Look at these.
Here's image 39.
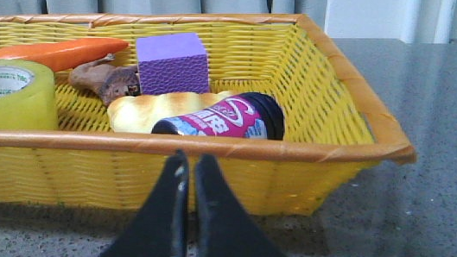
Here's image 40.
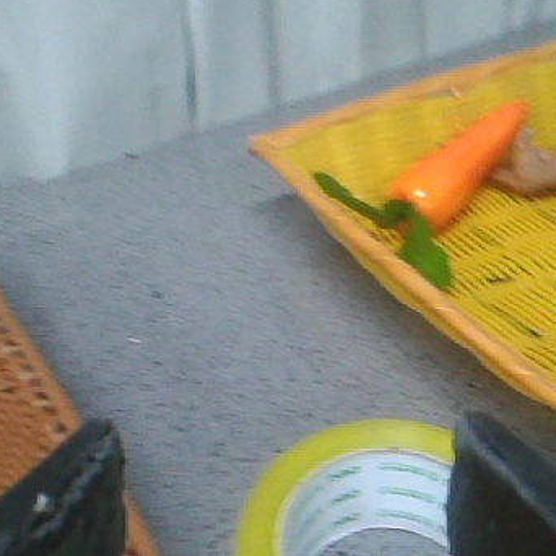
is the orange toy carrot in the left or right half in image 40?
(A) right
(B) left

A

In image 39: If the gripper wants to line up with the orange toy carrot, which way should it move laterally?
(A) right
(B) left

B

